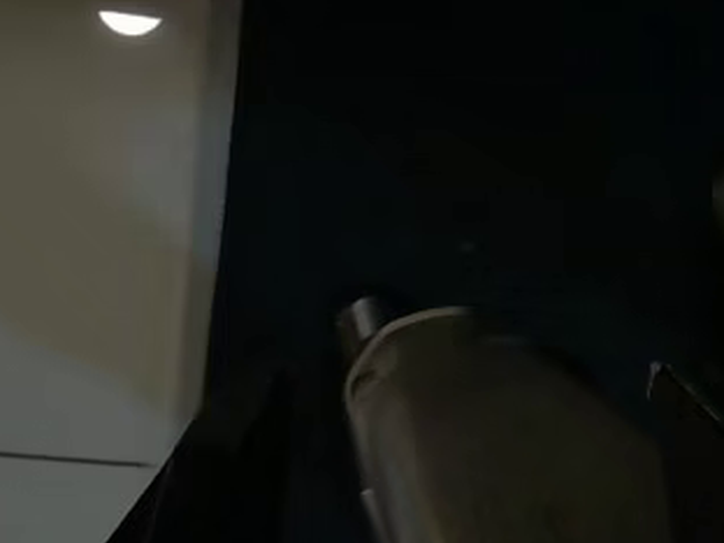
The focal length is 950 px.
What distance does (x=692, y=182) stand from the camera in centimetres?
61.2

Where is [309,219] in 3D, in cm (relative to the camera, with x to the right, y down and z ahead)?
(-3.3, -3.3, 60.1)

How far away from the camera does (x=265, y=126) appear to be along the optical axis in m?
0.59

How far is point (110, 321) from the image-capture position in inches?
23.74

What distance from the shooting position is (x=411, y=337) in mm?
378

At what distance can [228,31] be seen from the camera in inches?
23.09

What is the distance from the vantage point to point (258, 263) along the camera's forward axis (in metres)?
0.60

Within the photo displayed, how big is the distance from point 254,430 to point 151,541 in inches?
0.63

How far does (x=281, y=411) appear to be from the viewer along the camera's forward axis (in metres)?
0.10

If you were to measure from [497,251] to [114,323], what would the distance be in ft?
0.82

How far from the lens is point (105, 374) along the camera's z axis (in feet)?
1.99

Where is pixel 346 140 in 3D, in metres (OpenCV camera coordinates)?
(-0.009, -0.083, 0.598)

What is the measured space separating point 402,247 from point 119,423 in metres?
0.21

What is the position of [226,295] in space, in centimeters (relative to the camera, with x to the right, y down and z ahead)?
(-8.6, 1.5, 60.5)

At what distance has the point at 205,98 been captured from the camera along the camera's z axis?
0.59m
